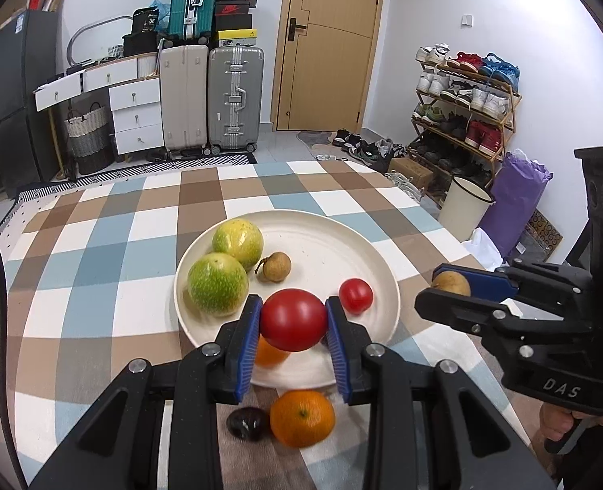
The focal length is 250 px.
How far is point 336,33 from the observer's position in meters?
1.502

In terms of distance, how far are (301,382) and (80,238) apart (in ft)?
1.039

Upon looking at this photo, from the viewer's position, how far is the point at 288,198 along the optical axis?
0.356m

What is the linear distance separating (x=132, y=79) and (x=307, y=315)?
1640 mm

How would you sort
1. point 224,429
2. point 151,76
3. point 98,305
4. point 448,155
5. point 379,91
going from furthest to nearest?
point 379,91
point 448,155
point 151,76
point 98,305
point 224,429

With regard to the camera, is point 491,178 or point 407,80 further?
point 407,80

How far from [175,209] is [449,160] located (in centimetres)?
150.3

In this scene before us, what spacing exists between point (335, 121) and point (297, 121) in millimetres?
378

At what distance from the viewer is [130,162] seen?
132.4 centimetres

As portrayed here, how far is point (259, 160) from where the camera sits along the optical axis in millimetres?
1478

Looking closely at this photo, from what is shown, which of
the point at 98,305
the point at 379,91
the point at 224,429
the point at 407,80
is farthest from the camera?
the point at 379,91

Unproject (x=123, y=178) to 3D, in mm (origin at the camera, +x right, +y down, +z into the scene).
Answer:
(-1062, -391, 1161)

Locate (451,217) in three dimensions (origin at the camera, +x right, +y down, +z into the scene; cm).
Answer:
(73.8, -13.1, 105.3)

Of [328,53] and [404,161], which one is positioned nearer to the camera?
[404,161]

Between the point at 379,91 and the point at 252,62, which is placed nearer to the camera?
the point at 252,62

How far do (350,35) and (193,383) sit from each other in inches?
94.53

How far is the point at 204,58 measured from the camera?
105.6 centimetres

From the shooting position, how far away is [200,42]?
101.8cm

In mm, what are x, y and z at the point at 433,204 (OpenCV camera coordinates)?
(792, -238, 1323)

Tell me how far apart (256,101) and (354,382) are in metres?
1.605

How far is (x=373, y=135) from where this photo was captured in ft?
6.929

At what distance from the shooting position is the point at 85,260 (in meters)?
0.208

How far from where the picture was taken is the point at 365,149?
160.2 centimetres
